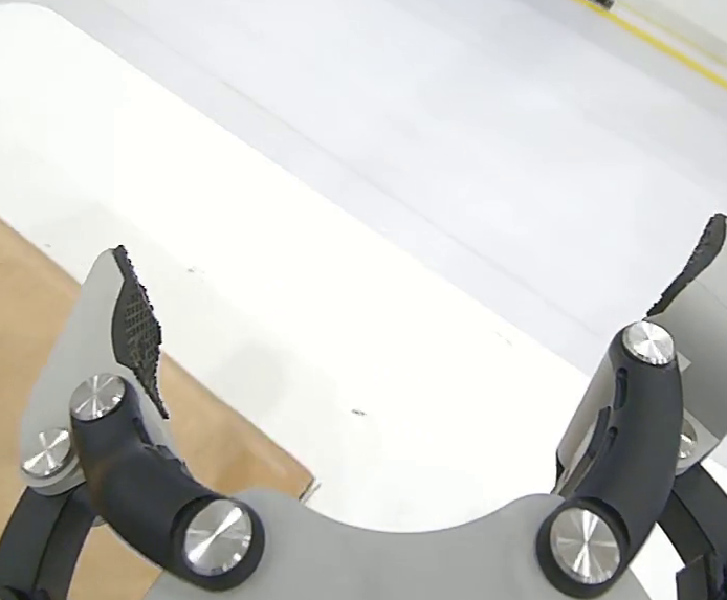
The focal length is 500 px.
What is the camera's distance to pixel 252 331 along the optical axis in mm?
420

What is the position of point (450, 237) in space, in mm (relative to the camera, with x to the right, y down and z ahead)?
(214, -151, 1350)

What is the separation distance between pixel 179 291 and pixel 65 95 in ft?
0.793

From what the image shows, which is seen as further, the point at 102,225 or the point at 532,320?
the point at 532,320

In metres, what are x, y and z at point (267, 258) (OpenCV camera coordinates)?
(-0.088, -0.033, 0.452)

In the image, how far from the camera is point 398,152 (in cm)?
145.6

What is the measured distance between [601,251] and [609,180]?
317 mm

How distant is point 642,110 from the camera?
5.946 feet

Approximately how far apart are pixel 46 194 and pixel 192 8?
149.0cm

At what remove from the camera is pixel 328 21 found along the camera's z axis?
66.77 inches

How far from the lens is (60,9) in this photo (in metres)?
1.515

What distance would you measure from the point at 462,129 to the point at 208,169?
123.6 cm

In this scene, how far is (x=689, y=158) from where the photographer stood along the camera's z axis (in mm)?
1727

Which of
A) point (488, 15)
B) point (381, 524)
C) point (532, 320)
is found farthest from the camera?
point (488, 15)

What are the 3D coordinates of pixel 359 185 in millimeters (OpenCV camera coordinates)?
(-32, -295, 1374)

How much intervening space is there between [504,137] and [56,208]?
140.7 cm

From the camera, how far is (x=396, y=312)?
1.483 ft

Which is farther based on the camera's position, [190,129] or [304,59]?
[304,59]

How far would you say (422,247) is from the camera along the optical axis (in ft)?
4.317

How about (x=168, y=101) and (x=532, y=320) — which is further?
(x=532, y=320)

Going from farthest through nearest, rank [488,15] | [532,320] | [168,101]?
[488,15], [532,320], [168,101]

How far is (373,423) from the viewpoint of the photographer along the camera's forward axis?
40.7 cm

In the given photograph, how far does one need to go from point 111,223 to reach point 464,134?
130.3 centimetres
